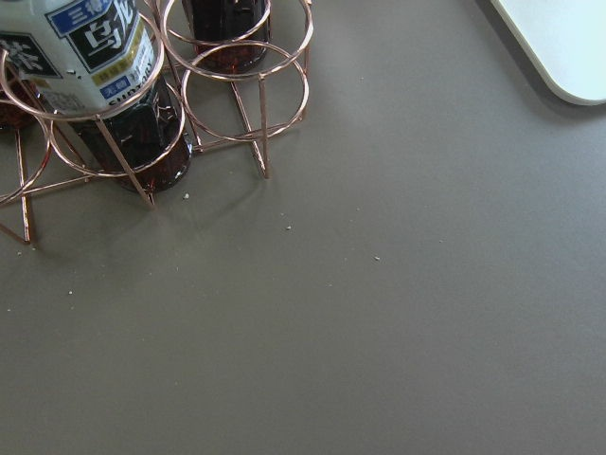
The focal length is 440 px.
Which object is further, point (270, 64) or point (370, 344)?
point (270, 64)

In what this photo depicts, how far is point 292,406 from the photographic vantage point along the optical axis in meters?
0.282

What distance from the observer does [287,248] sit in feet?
1.063

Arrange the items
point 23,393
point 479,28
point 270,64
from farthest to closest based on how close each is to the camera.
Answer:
1. point 479,28
2. point 270,64
3. point 23,393

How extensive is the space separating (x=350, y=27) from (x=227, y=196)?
208mm

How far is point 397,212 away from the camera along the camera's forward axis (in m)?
0.340

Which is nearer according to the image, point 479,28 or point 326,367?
point 326,367

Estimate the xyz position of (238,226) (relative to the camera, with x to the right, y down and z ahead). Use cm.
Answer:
(-4.9, -0.3, 32.9)

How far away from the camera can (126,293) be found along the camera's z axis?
0.305 metres

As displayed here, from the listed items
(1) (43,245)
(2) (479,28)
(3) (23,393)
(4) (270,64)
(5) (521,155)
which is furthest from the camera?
(2) (479,28)

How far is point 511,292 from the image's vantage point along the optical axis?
1.046 ft

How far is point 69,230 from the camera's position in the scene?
0.321 metres

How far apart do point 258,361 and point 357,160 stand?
0.569 ft

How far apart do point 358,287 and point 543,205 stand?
16.6 cm

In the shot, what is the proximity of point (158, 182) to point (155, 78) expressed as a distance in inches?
3.90

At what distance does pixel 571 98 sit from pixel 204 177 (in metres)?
0.321

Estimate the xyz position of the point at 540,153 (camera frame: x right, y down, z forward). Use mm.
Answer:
(198, -64, 367)

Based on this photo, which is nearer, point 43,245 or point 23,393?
point 23,393

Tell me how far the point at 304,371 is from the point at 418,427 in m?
0.080

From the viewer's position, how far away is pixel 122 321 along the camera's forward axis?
297mm

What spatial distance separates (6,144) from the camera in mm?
347

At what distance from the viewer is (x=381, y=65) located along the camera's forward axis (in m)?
0.397

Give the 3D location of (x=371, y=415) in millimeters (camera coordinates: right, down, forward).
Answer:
(44, 119, 282)
